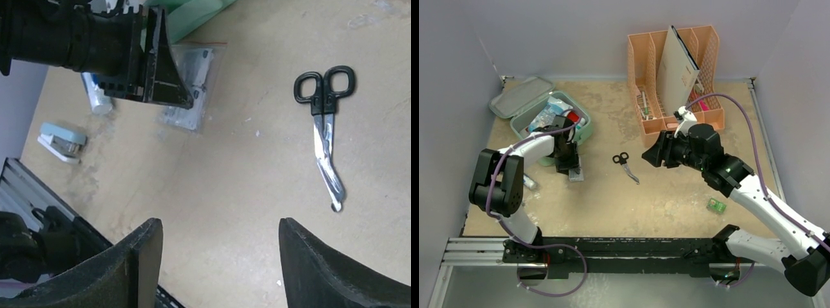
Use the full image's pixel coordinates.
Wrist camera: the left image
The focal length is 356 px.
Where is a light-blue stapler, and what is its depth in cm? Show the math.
Position in the image: (63, 144)
Edge pixels: (55, 154), (66, 128)
Size in the image = sqrt((66 - 55)^2 + (154 - 128)^2) = 28 px
Physical size: about 4.7 cm
Depth = focal length * physical size / size in the image = 356 * 4.7 / 28 = 59.8 cm
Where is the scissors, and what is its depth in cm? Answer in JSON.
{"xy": [322, 118], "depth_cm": 35.9}
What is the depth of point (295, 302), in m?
0.115
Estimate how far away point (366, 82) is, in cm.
34.0
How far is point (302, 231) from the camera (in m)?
0.121
